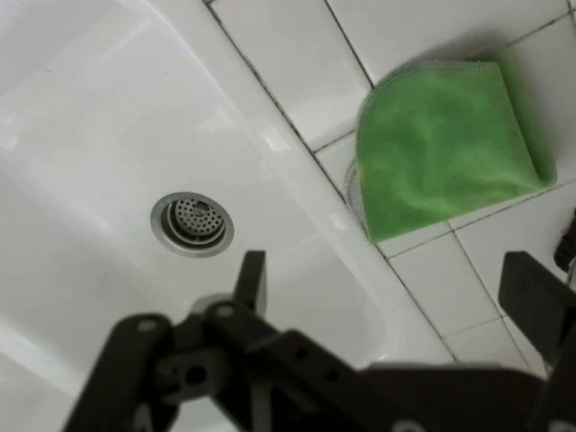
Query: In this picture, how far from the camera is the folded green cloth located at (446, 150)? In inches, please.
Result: I'd estimate 10.5 inches.
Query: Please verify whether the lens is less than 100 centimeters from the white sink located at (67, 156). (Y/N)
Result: Y
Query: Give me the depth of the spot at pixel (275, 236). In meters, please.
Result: 0.587 meters, roughly.
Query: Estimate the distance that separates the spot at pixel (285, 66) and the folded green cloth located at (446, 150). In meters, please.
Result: Just about 0.110 meters.
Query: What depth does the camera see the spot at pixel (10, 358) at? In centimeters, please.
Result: Depth: 49.0 centimeters.
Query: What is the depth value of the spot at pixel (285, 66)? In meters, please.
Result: 0.266 meters.
